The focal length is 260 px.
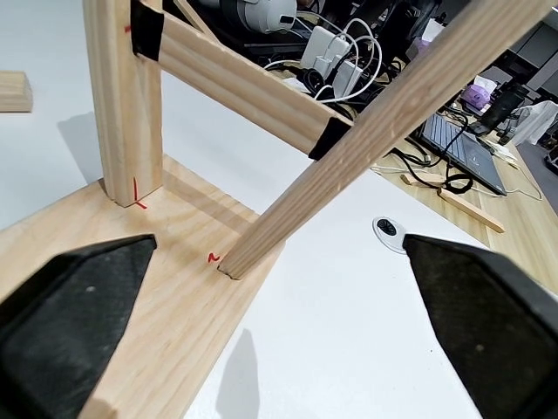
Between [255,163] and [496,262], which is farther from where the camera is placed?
[255,163]

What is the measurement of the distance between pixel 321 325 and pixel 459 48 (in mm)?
183

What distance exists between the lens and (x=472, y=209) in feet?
1.50

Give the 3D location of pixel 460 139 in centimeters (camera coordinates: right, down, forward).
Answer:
(49.1, -23.0, 71.7)

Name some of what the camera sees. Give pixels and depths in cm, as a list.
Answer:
- tilted leg (384, 121): 10.5 cm

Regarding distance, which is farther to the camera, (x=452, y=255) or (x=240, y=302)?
(x=240, y=302)

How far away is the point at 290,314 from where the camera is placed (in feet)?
0.66

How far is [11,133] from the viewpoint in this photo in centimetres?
20.6

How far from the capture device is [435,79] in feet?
0.30

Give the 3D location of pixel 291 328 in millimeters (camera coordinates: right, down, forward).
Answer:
(9, 77, 194)

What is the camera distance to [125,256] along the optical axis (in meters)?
0.08

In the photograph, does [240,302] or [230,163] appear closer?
[240,302]

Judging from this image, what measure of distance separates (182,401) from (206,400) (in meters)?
0.03

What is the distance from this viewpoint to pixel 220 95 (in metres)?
0.13

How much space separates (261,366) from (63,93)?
0.31m

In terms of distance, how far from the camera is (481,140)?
884 millimetres

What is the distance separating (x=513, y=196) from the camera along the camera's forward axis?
0.62 meters

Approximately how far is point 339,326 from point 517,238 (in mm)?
459
